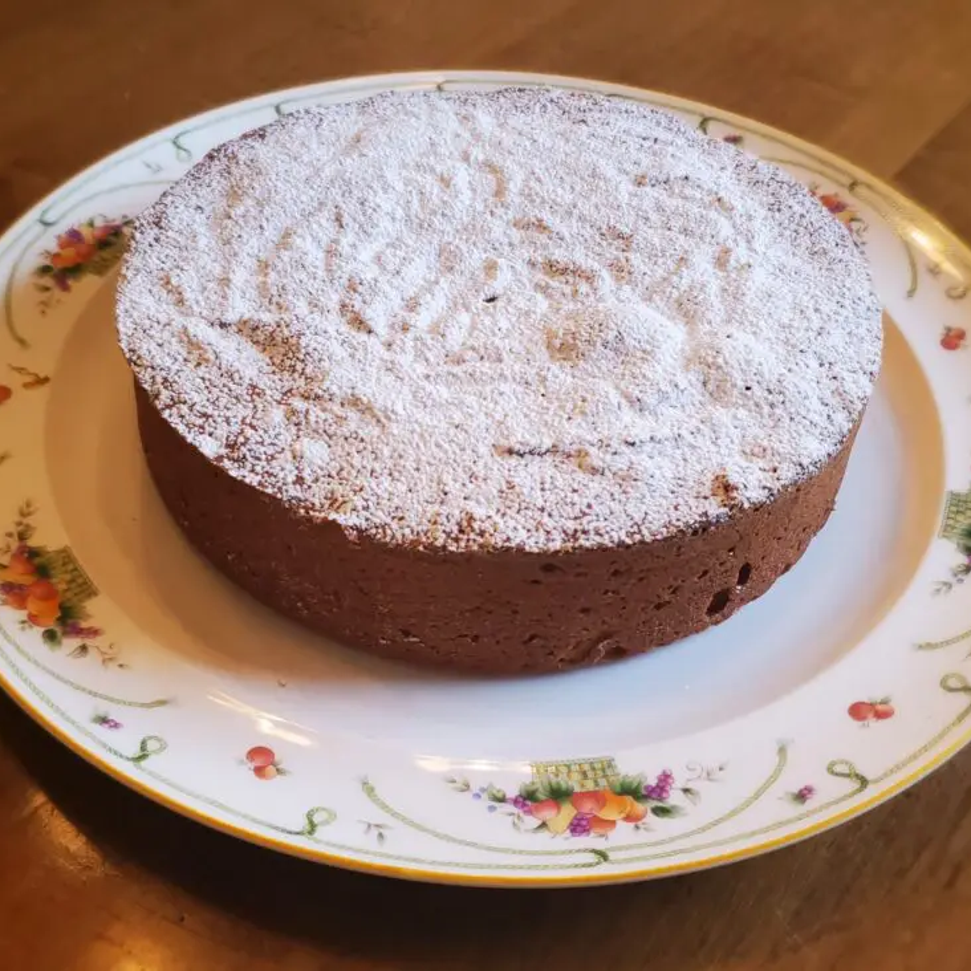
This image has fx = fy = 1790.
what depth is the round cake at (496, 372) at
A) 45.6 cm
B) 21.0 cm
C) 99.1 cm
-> A)
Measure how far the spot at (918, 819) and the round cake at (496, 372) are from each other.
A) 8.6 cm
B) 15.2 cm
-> B)
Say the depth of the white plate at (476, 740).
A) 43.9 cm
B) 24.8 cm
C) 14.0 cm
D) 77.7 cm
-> A)
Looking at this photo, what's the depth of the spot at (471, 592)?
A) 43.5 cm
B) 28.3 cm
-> A)
